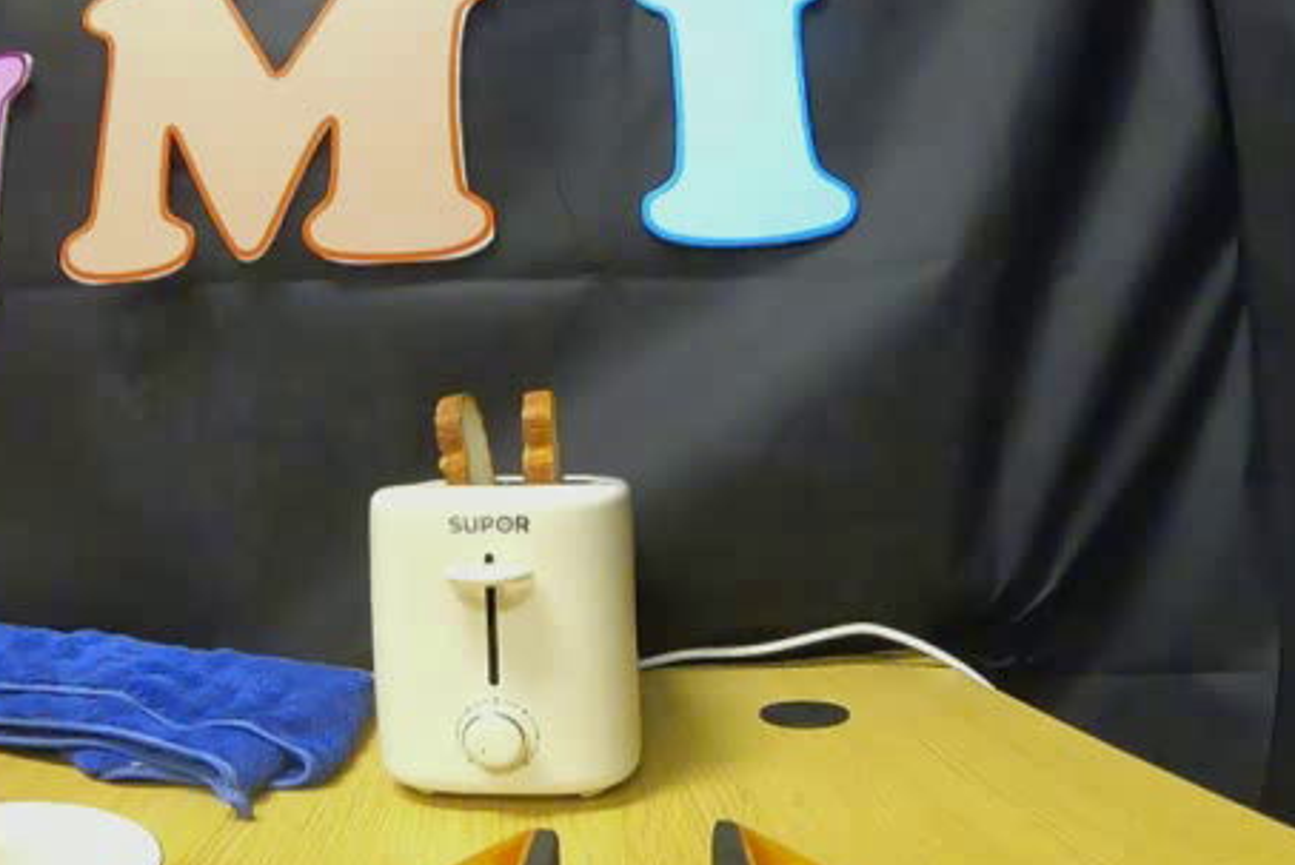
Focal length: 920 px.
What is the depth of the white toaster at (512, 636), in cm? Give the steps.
Physical size ≈ 12.7 cm
Opposite edges: (375, 642), (634, 632)
Size in pixels = √((634 - 375)² + (642 - 632)²) = 259 px
Distance from the camera = focal length × physical size / size in pixels = 920 × 12.7 / 259 = 45.1 cm
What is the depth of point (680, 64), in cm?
74.0
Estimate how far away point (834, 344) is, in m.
0.692
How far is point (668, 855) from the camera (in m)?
0.356
